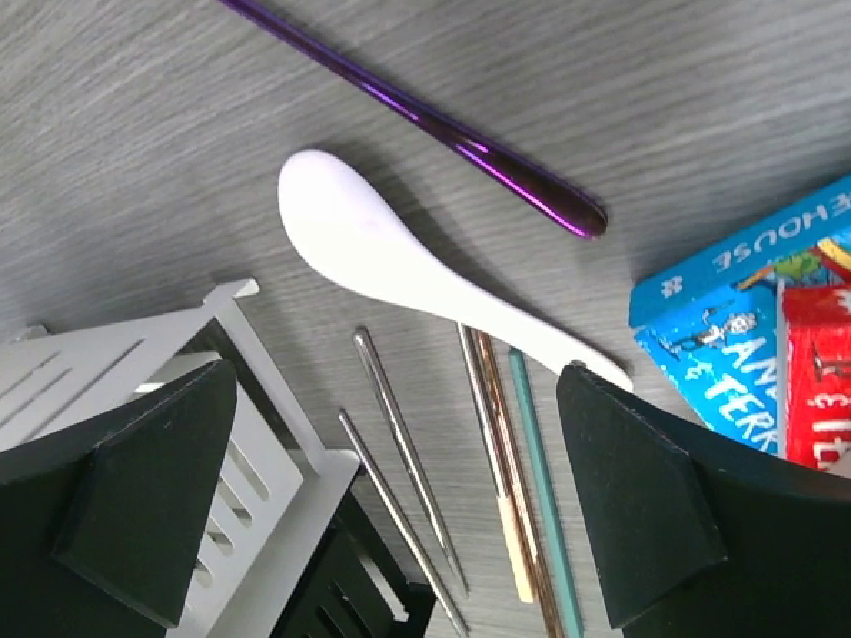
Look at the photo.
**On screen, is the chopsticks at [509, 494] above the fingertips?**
No.

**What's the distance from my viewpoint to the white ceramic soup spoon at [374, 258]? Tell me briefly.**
Depth: 17.8cm.

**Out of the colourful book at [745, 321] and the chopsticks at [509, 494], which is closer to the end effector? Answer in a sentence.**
The colourful book sits closer.

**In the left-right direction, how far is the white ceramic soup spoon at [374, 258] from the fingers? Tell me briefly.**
For the white ceramic soup spoon at [374, 258]: 0.7cm left.

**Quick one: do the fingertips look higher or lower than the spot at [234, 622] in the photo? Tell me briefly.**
The fingertips are higher in the photo.

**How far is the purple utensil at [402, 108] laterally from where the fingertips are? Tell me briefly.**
Close to 0.2cm right.

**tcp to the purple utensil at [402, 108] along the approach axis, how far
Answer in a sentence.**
The purple utensil at [402, 108] is 6.3cm ahead.

